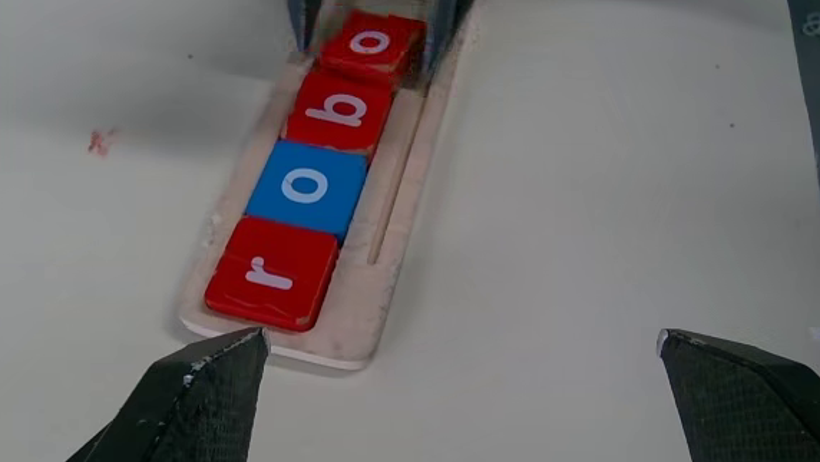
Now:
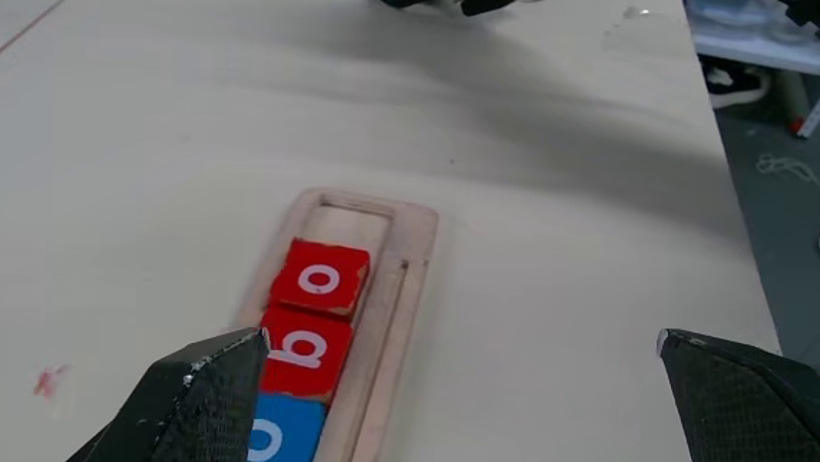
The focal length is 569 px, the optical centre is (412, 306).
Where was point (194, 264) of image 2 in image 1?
[231, 39]
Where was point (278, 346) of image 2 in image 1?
[320, 106]
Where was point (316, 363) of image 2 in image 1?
[357, 122]
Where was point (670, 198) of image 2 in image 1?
out of view
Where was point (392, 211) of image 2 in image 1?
out of view
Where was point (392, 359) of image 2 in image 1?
[428, 125]
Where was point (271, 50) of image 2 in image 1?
out of view
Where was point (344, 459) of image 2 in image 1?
[386, 206]
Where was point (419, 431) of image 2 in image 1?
[455, 188]
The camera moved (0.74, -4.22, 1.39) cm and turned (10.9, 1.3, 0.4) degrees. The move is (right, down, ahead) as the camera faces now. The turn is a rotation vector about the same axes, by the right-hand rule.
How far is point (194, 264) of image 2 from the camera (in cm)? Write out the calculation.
In image 1: (231, 39)
Lens distortion: small
Corrected for the turn = (231, 39) rotated by (-10.9, -1.3, -0.4) degrees = (228, 161)
Shift in y = 161 - 264 = -103 px
Pixels from centre = 161 - 306 = -145 px
Depth = (focal length × move down - pixels from centre × move ahead) / shift = (569 × (-4.22) - (-145) × 1.39) / (-103) = (-2401.18 - (-201.55)) / (-103) = -2199.63 / (-103) = 21.4 cm
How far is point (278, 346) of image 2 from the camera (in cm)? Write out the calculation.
In image 1: (320, 106)
Lens distortion: small
Corrected for the turn = (320, 106) rotated by (-10.9, -1.3, -0.4) degrees = (310, 221)
Shift in y = 221 - 346 = -125 px
Pixels from centre = 221 - 306 = -85 px
Depth = (focal length × move down - pixels from centre × move ahead) / shift = (569 × (-4.22) - (-85) × 1.39) / (-125) = (-2401.18 - (-118.15)) / (-125) = -2283.03 / (-125) = 18.3 cm
